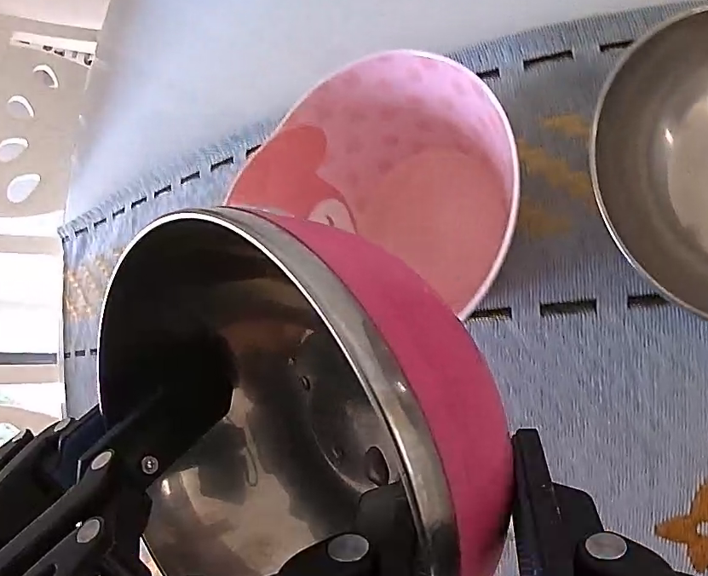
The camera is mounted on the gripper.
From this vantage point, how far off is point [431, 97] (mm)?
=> The depth is 222 millimeters.
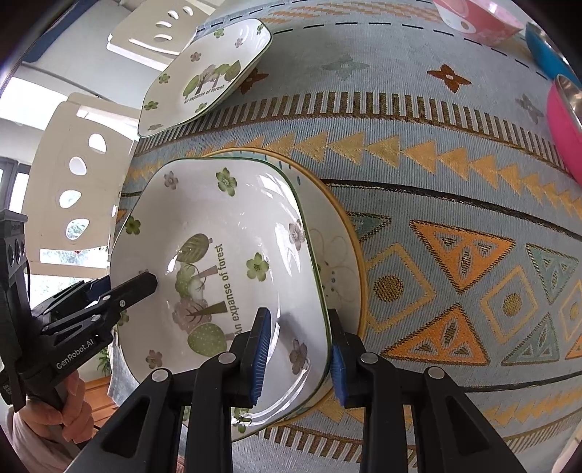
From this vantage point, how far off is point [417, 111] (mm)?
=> The depth is 122 millimeters.
